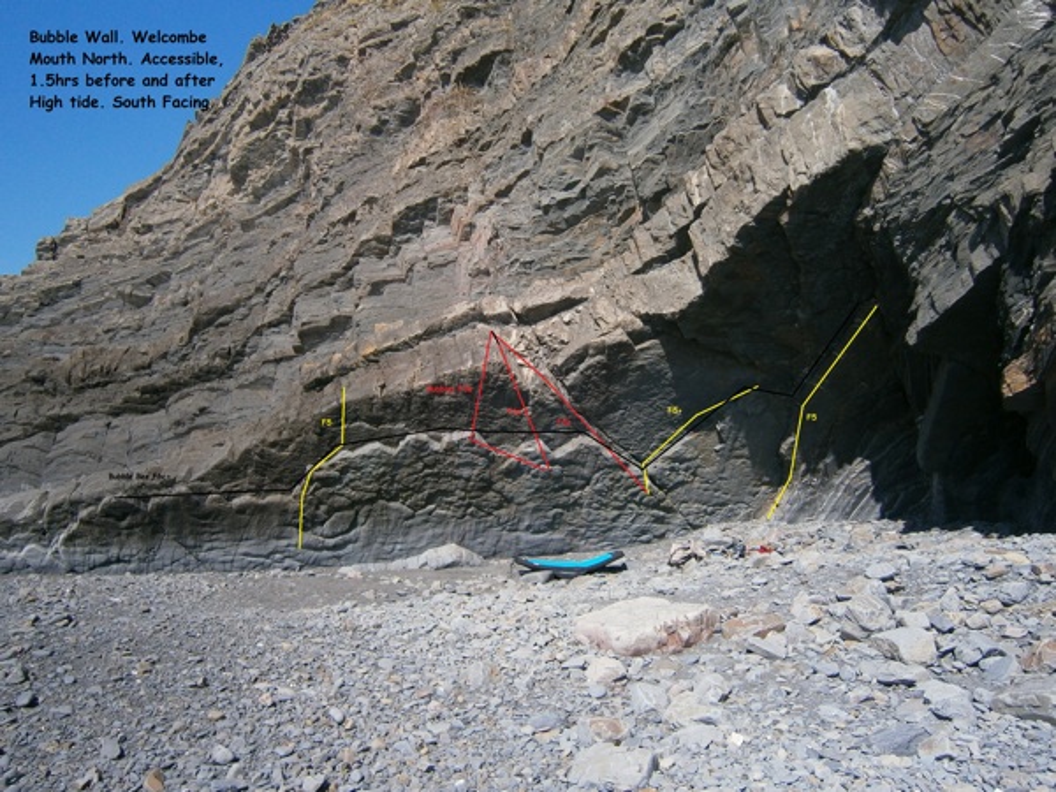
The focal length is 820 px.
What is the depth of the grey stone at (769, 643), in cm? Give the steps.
Opposite edges: (744, 641), (788, 647)
Real size: about 27.9 cm
Apparent size = sqrt((788 - 744)^2 + (647 - 641)^2) = 44 px
Distance from the camera = focal length * real size / apparent size = 820 * 27.9 / 44 = 520.0 cm
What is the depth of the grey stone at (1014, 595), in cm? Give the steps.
Opposite edges: (998, 592), (1031, 592)
Real size: about 20.0 cm
Apparent size = 1031 - 998 = 33 px
Distance from the camera = focal length * real size / apparent size = 820 * 20.0 / 33 = 497.0 cm
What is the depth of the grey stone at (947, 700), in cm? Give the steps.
Opposite edges: (922, 696), (975, 709)
Real size: about 27.5 cm
Apparent size = sqrt((975 - 922)^2 + (709 - 696)^2) = 55 px
Distance from the camera = focal length * real size / apparent size = 820 * 27.5 / 55 = 410.0 cm
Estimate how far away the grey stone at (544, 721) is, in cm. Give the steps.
Opposite edges: (528, 725), (564, 717)
Real size: about 21.7 cm
Apparent size = sqrt((564 - 528)^2 + (725 - 717)^2) = 37 px
Distance from the camera = focal length * real size / apparent size = 820 * 21.7 / 37 = 480.9 cm
